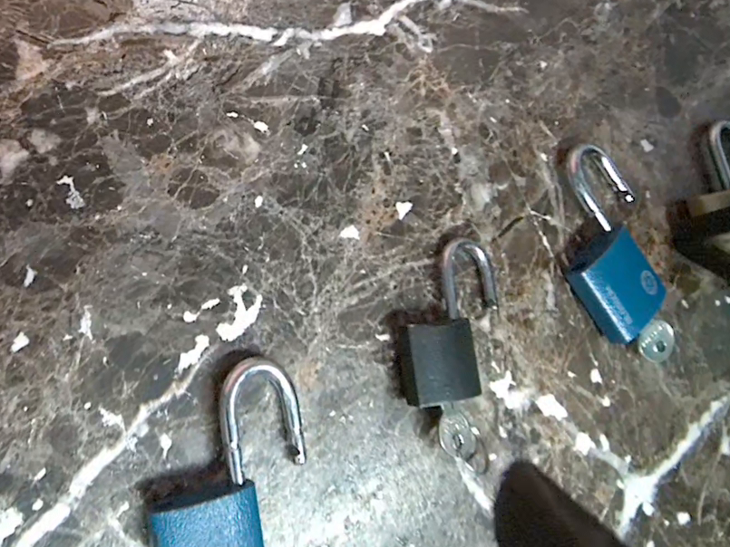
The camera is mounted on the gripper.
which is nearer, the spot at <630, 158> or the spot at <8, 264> spot at <8, 264>
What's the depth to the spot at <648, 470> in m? 0.327
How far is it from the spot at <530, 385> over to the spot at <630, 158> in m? 0.125
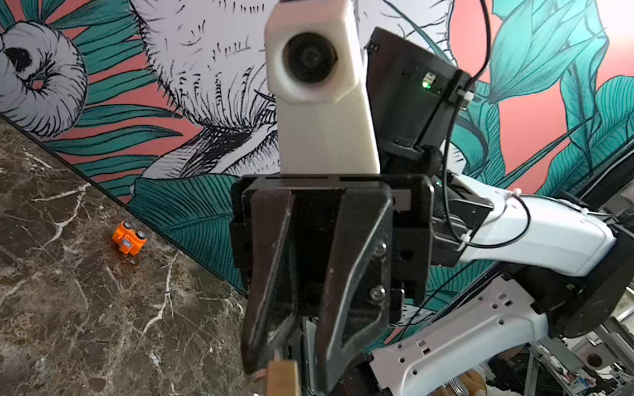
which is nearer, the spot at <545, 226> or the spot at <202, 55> spot at <545, 226>
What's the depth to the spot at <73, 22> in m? 0.583
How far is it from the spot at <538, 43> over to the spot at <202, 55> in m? 0.542
